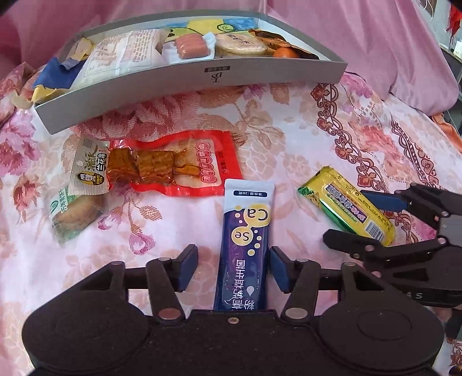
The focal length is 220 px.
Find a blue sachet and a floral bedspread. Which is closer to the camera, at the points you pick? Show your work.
Blue sachet: pixel (245, 246), depth ≈ 14.5 cm
Floral bedspread: pixel (303, 139), depth ≈ 24.7 cm
Depths: 14.5 < 24.7
Closer to the camera: blue sachet
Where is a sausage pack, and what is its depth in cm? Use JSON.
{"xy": [192, 48], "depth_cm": 17.6}
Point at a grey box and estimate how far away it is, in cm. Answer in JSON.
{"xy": [202, 81], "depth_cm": 16.9}
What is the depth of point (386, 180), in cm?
23.7
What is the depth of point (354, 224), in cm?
17.1
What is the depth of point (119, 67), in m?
0.149
